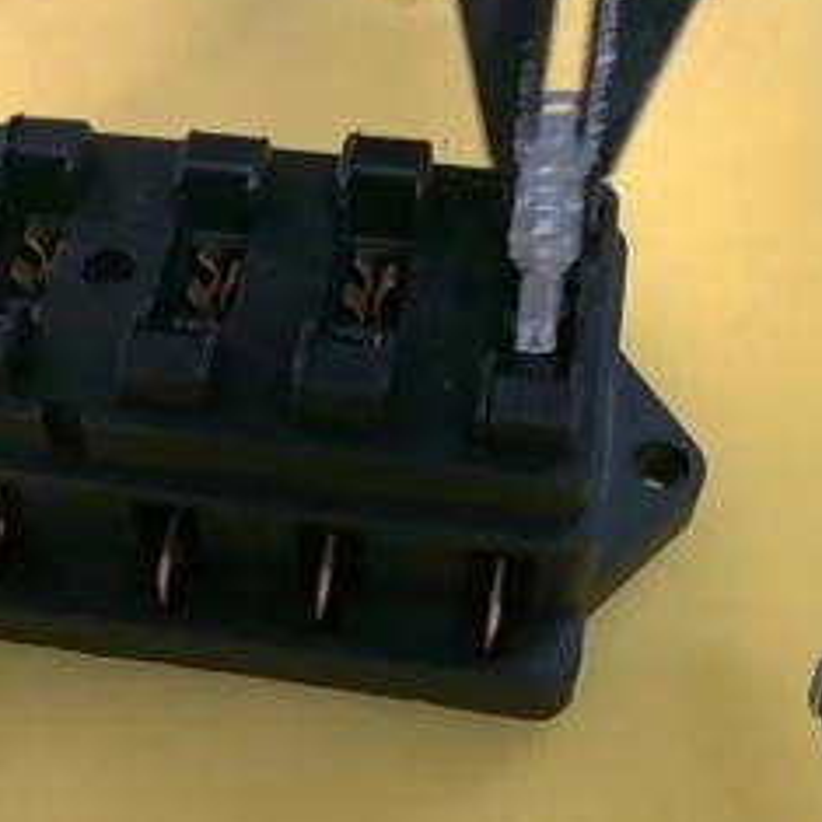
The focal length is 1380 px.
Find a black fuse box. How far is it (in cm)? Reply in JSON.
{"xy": [194, 400], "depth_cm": 12.3}
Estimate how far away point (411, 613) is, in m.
0.139
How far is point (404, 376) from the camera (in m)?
0.124
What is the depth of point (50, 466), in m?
0.132
